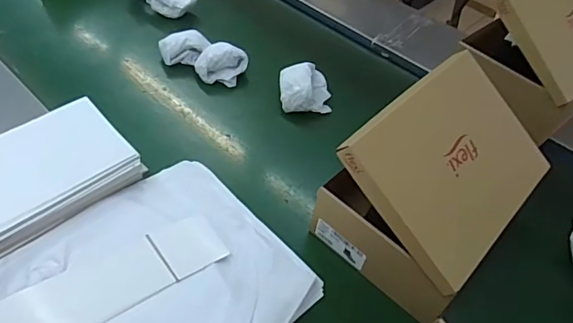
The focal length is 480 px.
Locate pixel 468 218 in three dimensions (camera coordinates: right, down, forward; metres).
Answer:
(0.279, 0.086, 0.753)

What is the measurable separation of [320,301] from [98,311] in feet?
1.135

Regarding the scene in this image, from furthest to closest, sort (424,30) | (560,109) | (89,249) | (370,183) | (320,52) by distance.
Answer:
(424,30) → (320,52) → (560,109) → (89,249) → (370,183)

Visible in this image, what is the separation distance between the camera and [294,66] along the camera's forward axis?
1.102 meters

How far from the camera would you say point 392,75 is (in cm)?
103.4

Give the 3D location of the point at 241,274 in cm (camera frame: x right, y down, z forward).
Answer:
(-7.3, 18.3, 78.1)

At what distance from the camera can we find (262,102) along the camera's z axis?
1097 millimetres

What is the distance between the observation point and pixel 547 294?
0.946 m

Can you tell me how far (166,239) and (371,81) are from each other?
1.822ft

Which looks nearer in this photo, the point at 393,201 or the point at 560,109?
the point at 393,201

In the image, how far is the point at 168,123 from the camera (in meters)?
1.028

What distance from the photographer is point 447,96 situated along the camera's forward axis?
0.776m

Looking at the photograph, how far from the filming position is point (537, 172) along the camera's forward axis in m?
0.830

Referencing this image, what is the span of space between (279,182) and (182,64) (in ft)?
1.377

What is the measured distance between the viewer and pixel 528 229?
1013 mm

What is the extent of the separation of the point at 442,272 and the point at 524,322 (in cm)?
43.3

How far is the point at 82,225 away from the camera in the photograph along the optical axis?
2.574ft

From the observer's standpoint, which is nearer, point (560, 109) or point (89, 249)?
point (89, 249)

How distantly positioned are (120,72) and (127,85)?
4.8 centimetres

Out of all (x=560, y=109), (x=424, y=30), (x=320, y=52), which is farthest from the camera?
(x=424, y=30)

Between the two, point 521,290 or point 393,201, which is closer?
point 393,201

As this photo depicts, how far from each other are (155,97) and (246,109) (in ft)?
0.701

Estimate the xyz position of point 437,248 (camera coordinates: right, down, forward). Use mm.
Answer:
(217, 125, 705)
